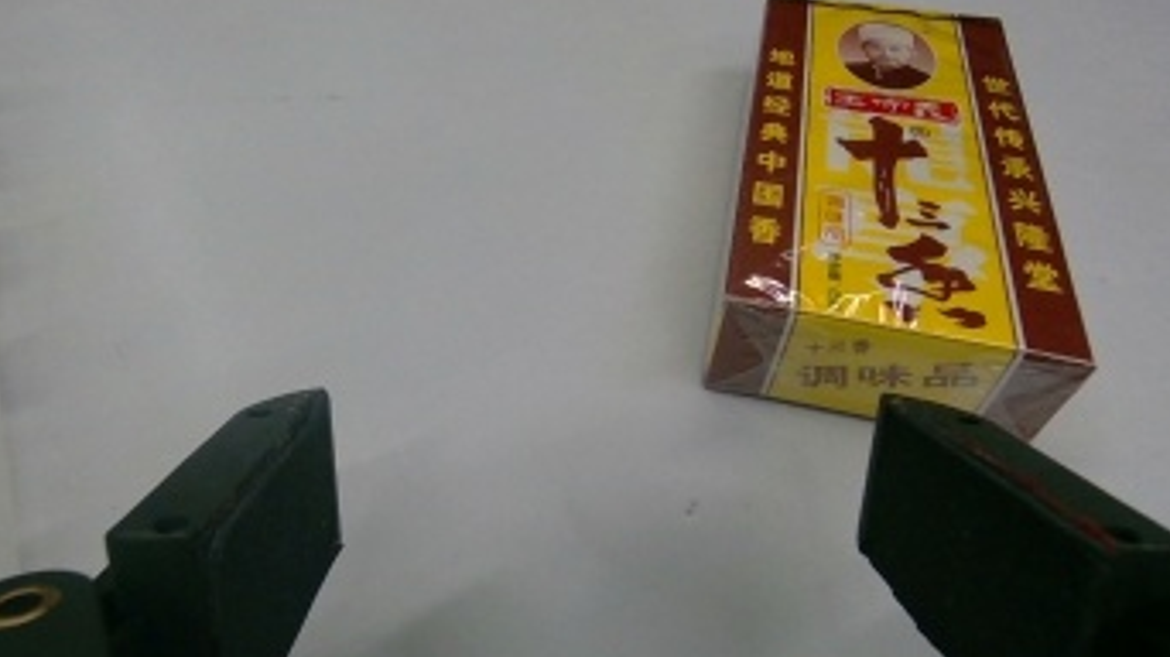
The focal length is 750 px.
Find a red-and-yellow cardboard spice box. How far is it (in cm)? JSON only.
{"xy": [898, 292], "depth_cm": 12.5}
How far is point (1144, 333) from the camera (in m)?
0.151
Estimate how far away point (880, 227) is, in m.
0.135
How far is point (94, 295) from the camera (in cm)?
15.9
